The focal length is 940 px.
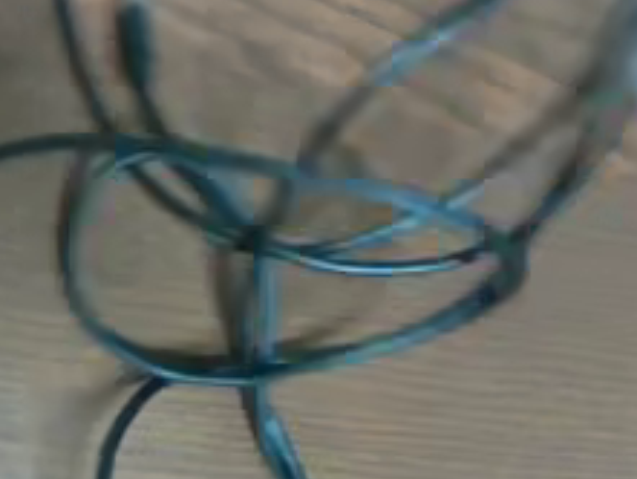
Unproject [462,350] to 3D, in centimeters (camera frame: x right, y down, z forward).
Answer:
(5.1, 4.2, 36.2)

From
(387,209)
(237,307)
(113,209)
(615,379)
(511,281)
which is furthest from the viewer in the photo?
(615,379)

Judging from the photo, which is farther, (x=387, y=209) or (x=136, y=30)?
(x=387, y=209)

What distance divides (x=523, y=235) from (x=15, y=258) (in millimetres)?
208

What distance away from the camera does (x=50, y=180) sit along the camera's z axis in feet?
0.897

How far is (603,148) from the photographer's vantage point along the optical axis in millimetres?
428

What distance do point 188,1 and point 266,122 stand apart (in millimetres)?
47

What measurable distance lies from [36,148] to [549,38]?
0.233m

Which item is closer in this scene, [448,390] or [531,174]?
[448,390]

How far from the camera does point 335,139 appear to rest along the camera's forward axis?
34.2cm

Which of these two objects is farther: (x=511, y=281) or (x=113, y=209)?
(x=511, y=281)

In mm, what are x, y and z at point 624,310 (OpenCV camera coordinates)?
(123, 31, 420)

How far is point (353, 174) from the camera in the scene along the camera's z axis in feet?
1.127

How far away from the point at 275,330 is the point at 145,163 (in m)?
0.070

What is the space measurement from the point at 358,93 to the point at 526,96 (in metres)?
0.085

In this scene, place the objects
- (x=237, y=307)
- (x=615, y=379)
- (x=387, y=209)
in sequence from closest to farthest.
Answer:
(x=237, y=307), (x=387, y=209), (x=615, y=379)

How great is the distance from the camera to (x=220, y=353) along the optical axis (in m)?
0.299

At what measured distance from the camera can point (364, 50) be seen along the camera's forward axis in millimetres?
356

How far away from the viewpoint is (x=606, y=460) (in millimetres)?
399

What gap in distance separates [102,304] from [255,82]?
96mm

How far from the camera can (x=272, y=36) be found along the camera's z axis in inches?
13.10

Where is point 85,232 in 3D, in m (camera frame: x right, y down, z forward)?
(-0.071, -0.003, 0.277)

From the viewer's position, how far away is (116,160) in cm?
28.7
